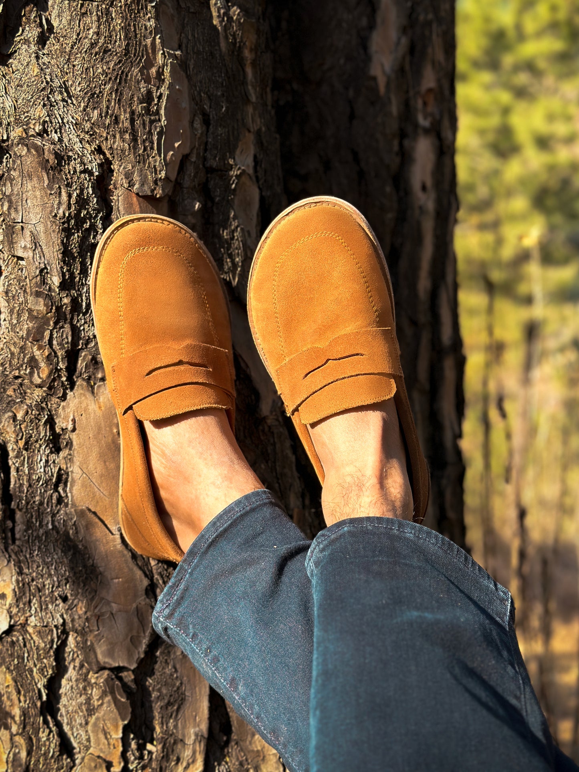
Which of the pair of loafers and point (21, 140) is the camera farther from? The pair of loafers.
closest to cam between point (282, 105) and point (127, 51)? Point (127, 51).
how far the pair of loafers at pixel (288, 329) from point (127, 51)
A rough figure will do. 0.23m.
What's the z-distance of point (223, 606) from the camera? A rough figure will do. 0.51m.
